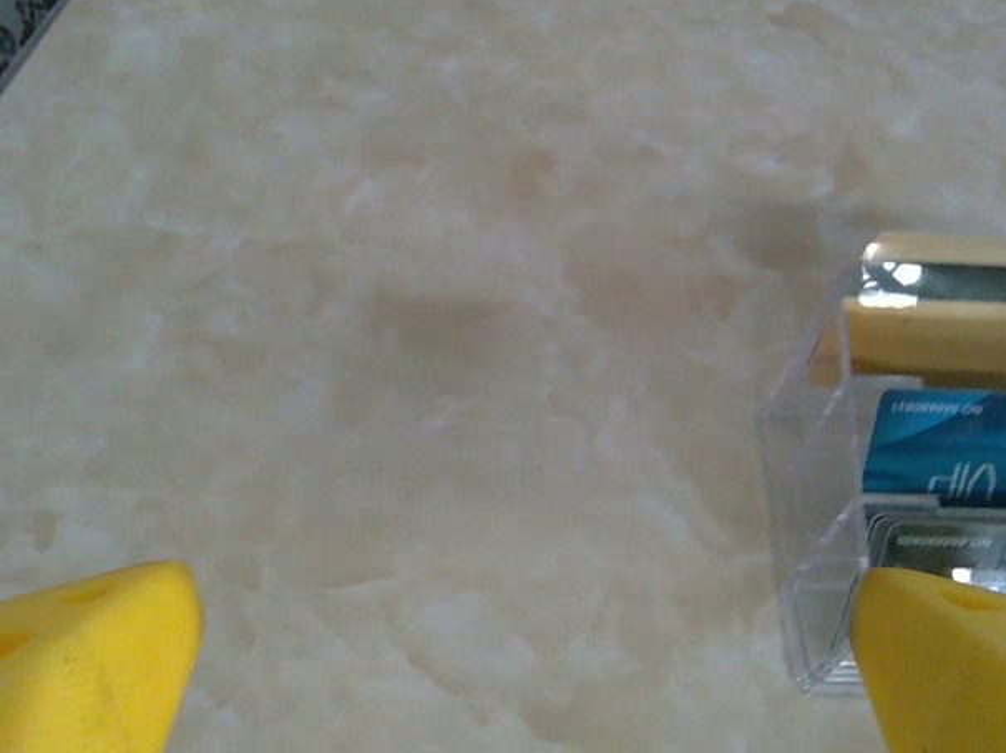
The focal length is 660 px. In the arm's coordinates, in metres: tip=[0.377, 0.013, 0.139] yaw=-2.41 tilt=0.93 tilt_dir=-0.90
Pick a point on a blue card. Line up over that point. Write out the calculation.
Blue card: at (965, 446)
Going straight down, the gripper lands at: (489, 650)
Offset right in the picture ≈ 0.135 m
Offset up in the picture ≈ 0.053 m
Picture right, in the arm's axes = (cos(yaw), sin(yaw)) = (cos(-2.41), sin(-2.41)) = (-0.744, -0.668)
Picture up, in the arm's axes = (-sin(yaw), cos(yaw)) = (0.668, -0.744)
Move = offset right × picture right + offset up × picture up = 0.135 × (-0.744, -0.668) + 0.053 × (0.668, -0.744) = (-0.065, -0.130) m
New position = tip + move = (0.377, 0.013) + (-0.065, -0.130) = (0.312, -0.117) m
Length of the move = √((-0.065)² + (-0.130)²) = 0.145 m
Lined up to begin with (within 0.02 m)? 0.145 ≥ 0.02, so no
